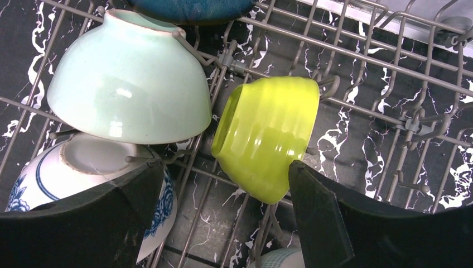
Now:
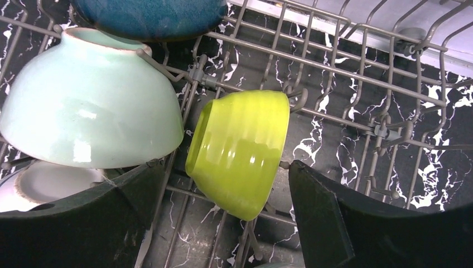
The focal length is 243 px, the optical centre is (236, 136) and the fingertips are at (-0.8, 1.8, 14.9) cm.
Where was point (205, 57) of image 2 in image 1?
[235, 43]
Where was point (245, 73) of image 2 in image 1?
[274, 61]
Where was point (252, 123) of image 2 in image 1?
[280, 111]
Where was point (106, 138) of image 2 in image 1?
[140, 116]
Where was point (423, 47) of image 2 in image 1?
[467, 38]
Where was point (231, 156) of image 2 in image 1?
[257, 144]
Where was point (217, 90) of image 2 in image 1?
[245, 76]
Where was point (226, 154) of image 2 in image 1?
[253, 141]
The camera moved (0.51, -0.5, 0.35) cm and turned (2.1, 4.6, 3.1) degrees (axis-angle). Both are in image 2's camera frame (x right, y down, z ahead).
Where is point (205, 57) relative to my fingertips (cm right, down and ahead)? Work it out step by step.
Same point in image 1: (235, 43)
Lens distortion: small
With the camera's turn undone = (235, 43) rotated by (-2.1, -4.6, -3.1) degrees = (211, 53)
Shift in x = 211 - 205 = 6 px, too small to triangulate
Depth by eye ~ 22.8 cm
Right of the camera = (x - centre x) * depth / focal length = (205 - 236) * 22.8 / 243 = -2.9 cm
Down from the camera = (y - centre y) * depth / focal length = (57 - 136) * 22.8 / 243 = -7.4 cm
Offset = (right, down, depth) - fingertips = (-2.9, -7.4, 22.8) - (-0.8, 1.8, 14.9) = (-2.1, -9.2, 7.9) cm
Is that point where the fingertips would close? no
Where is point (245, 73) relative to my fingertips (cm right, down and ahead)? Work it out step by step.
Same point in image 1: (274, 61)
Lens distortion: small
With the camera's turn undone = (274, 61) rotated by (-2.1, -4.6, -3.1) degrees = (250, 70)
Shift in x = 250 - 245 = 5 px, too small to triangulate
Depth by eye ~ 25.9 cm
Right of the camera = (x - centre x) * depth / focal length = (245 - 236) * 25.9 / 243 = 1.0 cm
Down from the camera = (y - centre y) * depth / focal length = (73 - 136) * 25.9 / 243 = -6.7 cm
Offset = (right, down, depth) - fingertips = (1.0, -6.7, 25.9) - (-0.8, 1.8, 14.9) = (1.8, -8.5, 11.0) cm
Is that point where the fingertips would close? no
